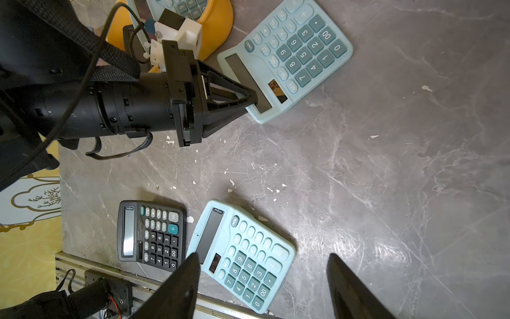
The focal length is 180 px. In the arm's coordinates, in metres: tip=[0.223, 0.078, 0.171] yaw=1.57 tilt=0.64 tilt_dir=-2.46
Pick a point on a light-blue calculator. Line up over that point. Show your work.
Light-blue calculator: pixel (247, 256)
Where the gripper would land: (310, 201)
Error right in the picture ≈ -0.091 m
Error up in the picture ≈ -0.083 m
Picture right, in the arm's axes = (cos(yaw), sin(yaw)) = (cos(1.57), sin(1.57)) = (0.001, 1.000)
Picture up, in the arm's axes = (-sin(yaw), cos(yaw)) = (-1.000, 0.001)
Move = error right * picture right + error up * picture up = -0.091 * (0.001, 1.000) + (-0.083) * (-1.000, 0.001) = (0.083, -0.091) m
Goal = tip + move = (0.223, 0.078) + (0.083, -0.091) = (0.306, -0.013) m
Length of the move = sqrt(0.083^2 + (-0.091)^2) = 0.123 m
Lined up before the move (within 0.02 m)? 0.123 >= 0.02, so no
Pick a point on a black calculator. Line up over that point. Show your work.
Black calculator: pixel (151, 229)
Where the gripper would land: (310, 201)
Error right in the picture ≈ -0.310 m
Error up in the picture ≈ -0.077 m
Picture right, in the arm's axes = (cos(yaw), sin(yaw)) = (cos(1.57), sin(1.57)) = (0.001, 1.000)
Picture up, in the arm's axes = (-sin(yaw), cos(yaw)) = (-1.000, 0.001)
Move = error right * picture right + error up * picture up = -0.310 * (0.001, 1.000) + (-0.077) * (-1.000, 0.001) = (0.077, -0.310) m
Goal = tip + move = (0.223, 0.078) + (0.077, -0.310) = (0.300, -0.232) m
Length of the move = sqrt(0.077^2 + (-0.310)^2) = 0.319 m
Lined up before the move (within 0.02 m)? 0.319 >= 0.02, so no
